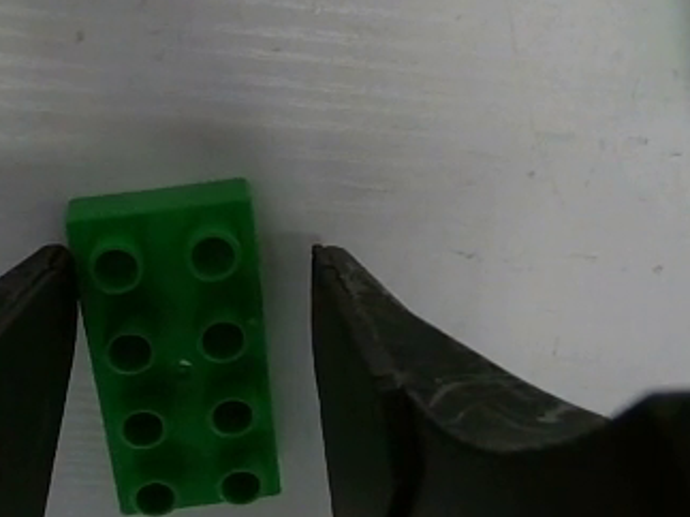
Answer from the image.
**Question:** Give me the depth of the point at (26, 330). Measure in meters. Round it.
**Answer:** 0.11 m

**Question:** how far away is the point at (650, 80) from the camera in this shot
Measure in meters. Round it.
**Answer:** 0.16 m

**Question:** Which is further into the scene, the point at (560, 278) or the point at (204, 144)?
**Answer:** The point at (560, 278)

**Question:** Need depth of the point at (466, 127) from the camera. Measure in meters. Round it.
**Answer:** 0.15 m

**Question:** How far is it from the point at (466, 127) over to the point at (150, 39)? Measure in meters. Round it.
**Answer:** 0.06 m

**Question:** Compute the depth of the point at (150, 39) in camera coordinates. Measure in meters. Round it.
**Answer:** 0.13 m

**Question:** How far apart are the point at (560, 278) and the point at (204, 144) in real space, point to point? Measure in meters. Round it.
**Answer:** 0.07 m

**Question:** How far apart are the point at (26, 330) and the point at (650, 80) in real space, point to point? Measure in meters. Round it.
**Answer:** 0.11 m

